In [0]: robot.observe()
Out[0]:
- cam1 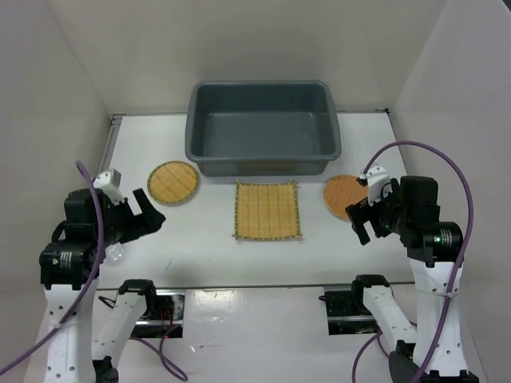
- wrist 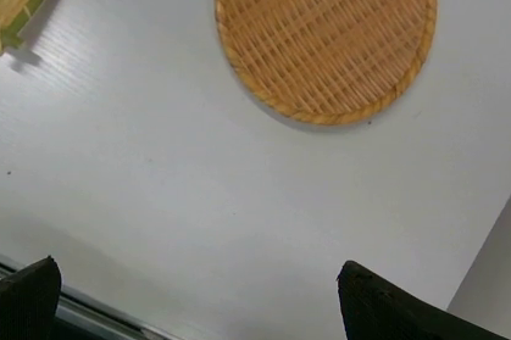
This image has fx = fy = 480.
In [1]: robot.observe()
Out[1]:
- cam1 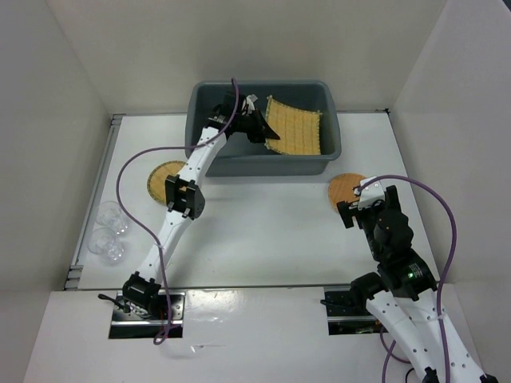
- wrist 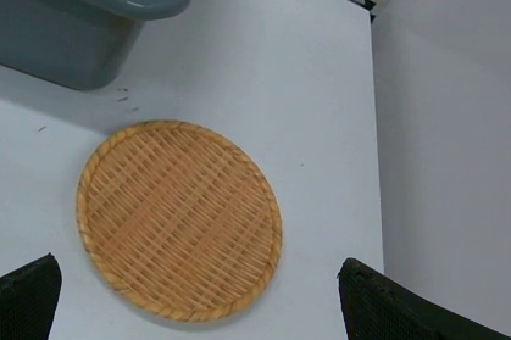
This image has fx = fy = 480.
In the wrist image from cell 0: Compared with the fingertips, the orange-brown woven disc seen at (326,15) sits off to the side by 8.9 cm right.
